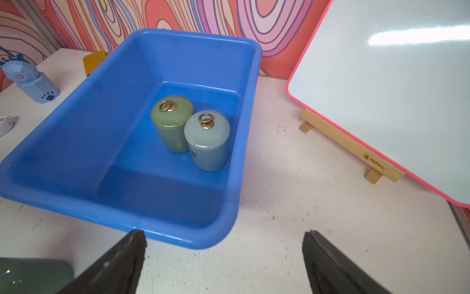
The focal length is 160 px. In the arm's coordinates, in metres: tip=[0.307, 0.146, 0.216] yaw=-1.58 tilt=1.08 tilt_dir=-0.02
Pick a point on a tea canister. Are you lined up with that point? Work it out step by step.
Tea canister: at (173, 109)
Spot straight below the gripper: (227, 261)
Error right in the image: about -0.100 m
Error up in the image: about 0.212 m
Image right, in the arm's axes = (cos(yaw), sin(yaw)) = (cos(-1.58), sin(-1.58)) = (-0.009, -1.000)
Image up, in the arm's axes = (-sin(yaw), cos(yaw)) = (1.000, -0.009)
Move = error right * image right + error up * image up = -0.100 * (-0.009, -1.000) + 0.212 * (1.000, -0.009) = (0.213, 0.098) m
Goal = tip + move = (0.307, 0.146) + (0.213, 0.098) = (0.520, 0.244) m
Length of the move = sqrt(0.213^2 + 0.098^2) = 0.234 m
Lined up (within 0.02 m)? 0.234 >= 0.02, so no
